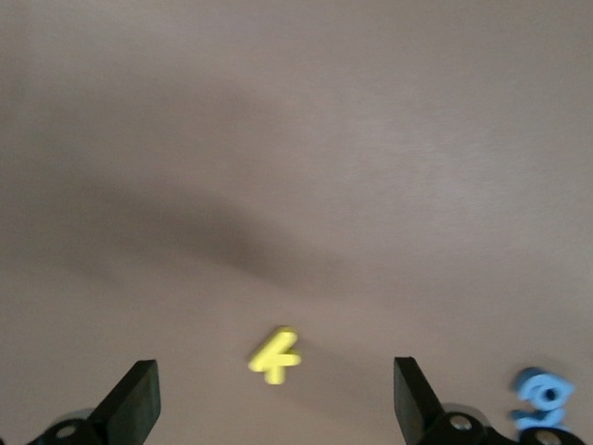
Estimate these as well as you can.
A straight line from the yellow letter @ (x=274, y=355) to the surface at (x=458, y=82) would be 20 cm long.
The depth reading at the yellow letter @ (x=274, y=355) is 25 cm.
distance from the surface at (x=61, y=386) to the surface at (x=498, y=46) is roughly 34 cm
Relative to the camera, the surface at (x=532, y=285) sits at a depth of 26 cm.
